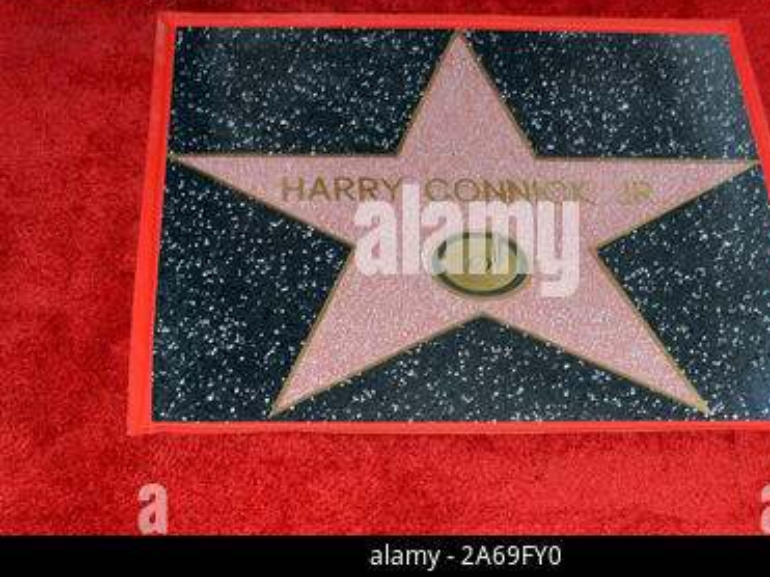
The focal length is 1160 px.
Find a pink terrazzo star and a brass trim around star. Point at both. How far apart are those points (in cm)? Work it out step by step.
Pink terrazzo star: at (430, 306), depth ≈ 171.9 cm
Brass trim around star: at (476, 316), depth ≈ 171.2 cm
Offset across the image ≈ 6.9 cm
Depth offset = 171.9 - 171.2 = 0.7 cm
Distance = sqrt(offset across the image^2 + depth offset^2) = sqrt(6.9^2 + 0.7^2) = 6.9 cm
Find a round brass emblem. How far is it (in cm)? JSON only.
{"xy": [480, 264], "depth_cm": 175.4}
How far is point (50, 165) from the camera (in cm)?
183.2
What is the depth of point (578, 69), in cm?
199.3
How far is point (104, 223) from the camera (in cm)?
177.4
